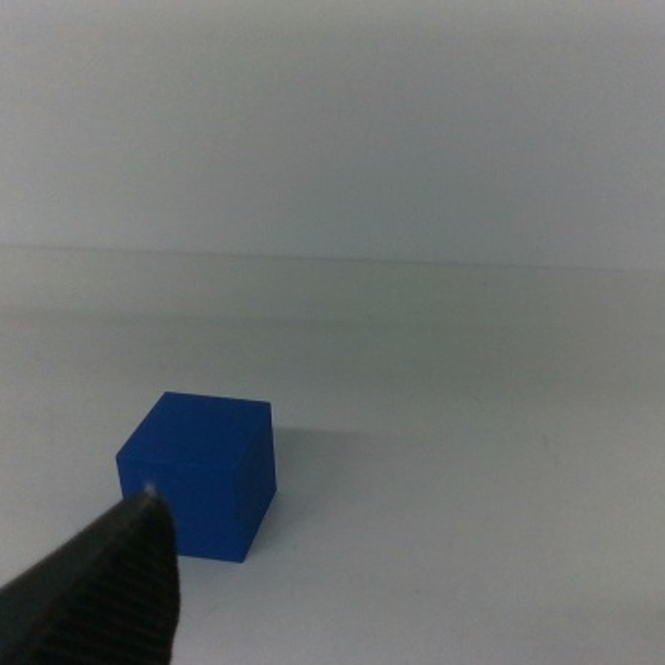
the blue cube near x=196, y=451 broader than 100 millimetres no
